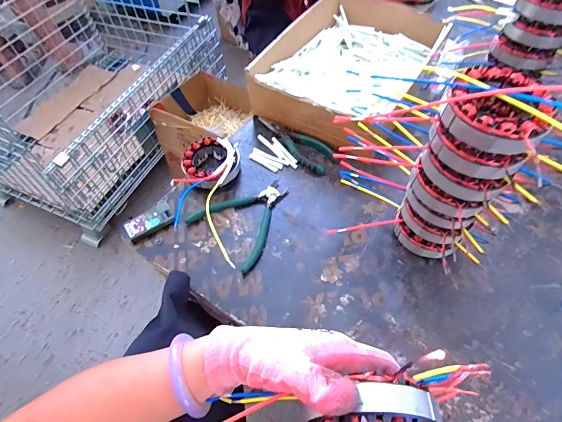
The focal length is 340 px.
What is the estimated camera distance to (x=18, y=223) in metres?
1.210

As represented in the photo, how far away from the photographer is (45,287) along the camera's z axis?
107.7cm

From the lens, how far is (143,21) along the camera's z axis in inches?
52.80

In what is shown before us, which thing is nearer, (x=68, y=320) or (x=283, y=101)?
(x=283, y=101)

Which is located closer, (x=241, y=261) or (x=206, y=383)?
(x=206, y=383)

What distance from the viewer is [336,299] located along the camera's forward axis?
0.428m

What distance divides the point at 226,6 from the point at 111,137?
0.523m

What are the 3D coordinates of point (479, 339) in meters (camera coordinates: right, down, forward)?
(0.230, 0.148, 0.398)

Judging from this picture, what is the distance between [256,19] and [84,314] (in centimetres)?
101.6

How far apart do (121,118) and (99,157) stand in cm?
13.1

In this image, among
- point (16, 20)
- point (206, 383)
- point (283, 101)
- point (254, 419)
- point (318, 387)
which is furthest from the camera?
point (16, 20)

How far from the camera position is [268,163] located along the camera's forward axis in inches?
21.44

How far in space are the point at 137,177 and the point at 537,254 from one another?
1.073 meters

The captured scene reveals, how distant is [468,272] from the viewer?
1.444 ft

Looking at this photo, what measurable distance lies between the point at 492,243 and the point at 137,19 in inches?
57.04

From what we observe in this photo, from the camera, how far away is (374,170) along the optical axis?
545mm

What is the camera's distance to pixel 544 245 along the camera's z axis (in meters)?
0.462

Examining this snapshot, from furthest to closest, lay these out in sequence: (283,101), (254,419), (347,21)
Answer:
(254,419) > (347,21) > (283,101)

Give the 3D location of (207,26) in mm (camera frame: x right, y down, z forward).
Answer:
(-255, -641, 1195)

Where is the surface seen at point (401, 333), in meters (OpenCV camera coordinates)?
(0.142, 0.143, 0.405)

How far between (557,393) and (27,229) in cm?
143.2

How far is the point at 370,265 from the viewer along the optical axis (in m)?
0.454

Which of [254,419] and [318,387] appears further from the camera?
[254,419]
